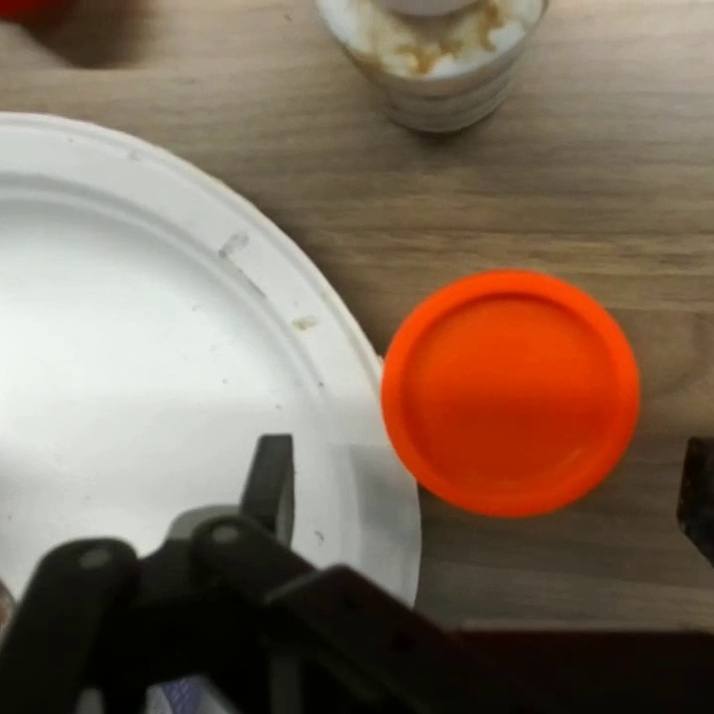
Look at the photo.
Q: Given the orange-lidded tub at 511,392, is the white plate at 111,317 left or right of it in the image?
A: left
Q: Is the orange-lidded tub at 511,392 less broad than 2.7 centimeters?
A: No.
